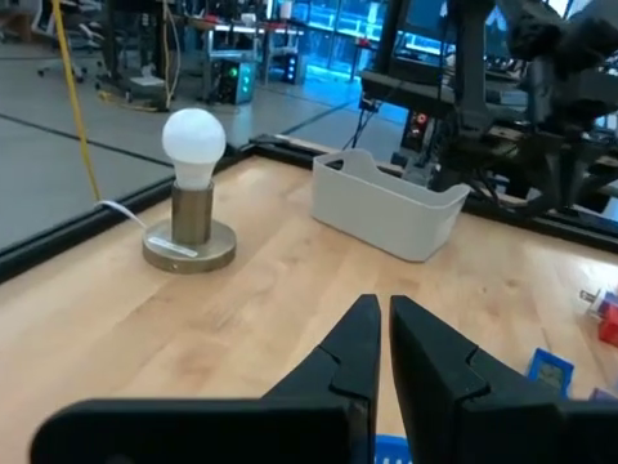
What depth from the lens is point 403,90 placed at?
1.114 metres

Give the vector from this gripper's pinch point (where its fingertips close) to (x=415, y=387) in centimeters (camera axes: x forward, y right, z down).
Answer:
(-2.9, 0.1, 1.0)

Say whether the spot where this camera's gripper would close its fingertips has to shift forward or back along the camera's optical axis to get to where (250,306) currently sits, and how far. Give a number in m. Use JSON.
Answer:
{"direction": "forward", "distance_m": 0.296}

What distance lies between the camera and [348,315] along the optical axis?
0.092 meters

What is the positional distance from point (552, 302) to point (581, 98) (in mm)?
242

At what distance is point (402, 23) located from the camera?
3.552ft

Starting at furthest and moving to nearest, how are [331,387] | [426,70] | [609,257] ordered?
[426,70], [609,257], [331,387]

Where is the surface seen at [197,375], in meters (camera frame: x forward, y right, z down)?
(0.319, -0.083, 0.108)

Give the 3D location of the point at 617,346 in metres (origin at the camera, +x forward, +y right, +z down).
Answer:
(0.426, 0.339, 0.126)

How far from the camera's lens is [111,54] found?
430.1 cm

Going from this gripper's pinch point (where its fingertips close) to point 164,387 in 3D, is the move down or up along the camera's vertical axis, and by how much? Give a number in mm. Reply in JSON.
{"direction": "down", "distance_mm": 91}

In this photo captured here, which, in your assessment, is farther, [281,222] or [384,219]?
[281,222]

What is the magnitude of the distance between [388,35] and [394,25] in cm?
3.6

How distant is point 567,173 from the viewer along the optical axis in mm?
442

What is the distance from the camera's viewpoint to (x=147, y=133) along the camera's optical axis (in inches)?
141.28

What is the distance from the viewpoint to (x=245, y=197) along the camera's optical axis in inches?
24.72

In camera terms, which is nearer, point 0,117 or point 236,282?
point 236,282

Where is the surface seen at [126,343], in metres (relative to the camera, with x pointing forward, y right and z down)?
(0.338, -0.142, 0.088)

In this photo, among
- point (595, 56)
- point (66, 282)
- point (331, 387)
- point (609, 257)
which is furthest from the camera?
point (609, 257)

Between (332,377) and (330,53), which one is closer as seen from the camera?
(332,377)

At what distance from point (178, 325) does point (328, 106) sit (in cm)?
505.0

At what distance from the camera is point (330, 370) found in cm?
6.6

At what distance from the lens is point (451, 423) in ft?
0.199

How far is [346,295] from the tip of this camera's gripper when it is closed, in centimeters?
33.9

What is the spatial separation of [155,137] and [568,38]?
136.86 inches

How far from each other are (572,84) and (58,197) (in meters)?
2.450

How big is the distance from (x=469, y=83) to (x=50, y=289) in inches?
25.14
